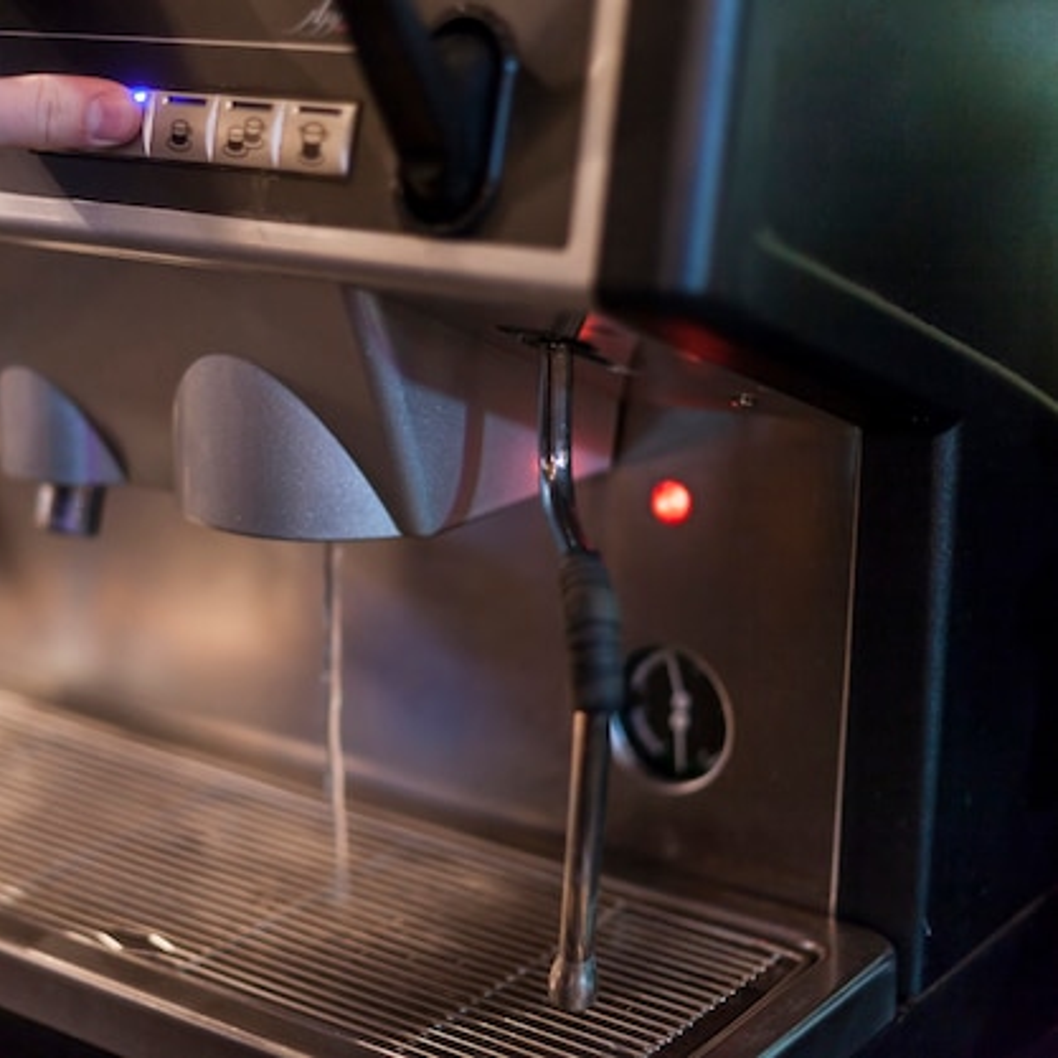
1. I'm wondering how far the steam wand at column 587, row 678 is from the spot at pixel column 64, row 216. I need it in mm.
Roughly 220mm.
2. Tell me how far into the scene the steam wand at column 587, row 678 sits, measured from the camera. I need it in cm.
Roughly 85.0cm.
